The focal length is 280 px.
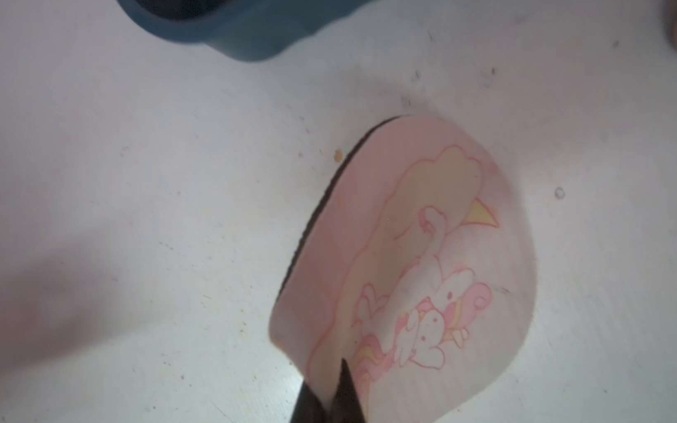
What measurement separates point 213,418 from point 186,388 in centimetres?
3.2

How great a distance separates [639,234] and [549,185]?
0.158 ft

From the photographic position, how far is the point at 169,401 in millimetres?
234

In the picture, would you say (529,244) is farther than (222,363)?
No

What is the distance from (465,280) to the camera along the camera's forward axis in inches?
6.26

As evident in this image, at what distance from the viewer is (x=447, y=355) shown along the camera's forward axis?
16.4cm

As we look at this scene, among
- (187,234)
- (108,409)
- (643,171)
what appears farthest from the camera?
(108,409)

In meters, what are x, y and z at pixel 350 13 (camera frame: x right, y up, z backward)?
(0.007, 0.115, -0.176)

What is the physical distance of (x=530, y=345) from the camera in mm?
163

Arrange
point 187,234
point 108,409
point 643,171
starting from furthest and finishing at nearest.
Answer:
point 108,409, point 187,234, point 643,171

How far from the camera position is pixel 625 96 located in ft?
0.482

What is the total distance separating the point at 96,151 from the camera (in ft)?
0.762

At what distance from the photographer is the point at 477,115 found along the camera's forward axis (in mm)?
163

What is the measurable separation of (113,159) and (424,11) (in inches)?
10.07

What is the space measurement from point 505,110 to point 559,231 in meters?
0.070

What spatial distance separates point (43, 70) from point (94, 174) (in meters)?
0.101

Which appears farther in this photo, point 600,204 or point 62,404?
point 62,404

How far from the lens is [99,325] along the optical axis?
247 millimetres

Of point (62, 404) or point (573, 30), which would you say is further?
point (62, 404)

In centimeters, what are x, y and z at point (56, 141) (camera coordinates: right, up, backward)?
(-25.2, 5.8, -24.3)

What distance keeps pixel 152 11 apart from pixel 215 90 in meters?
0.072

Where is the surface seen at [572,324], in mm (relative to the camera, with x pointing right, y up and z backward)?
(130, -59, -157)

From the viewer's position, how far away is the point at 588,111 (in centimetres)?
15.1
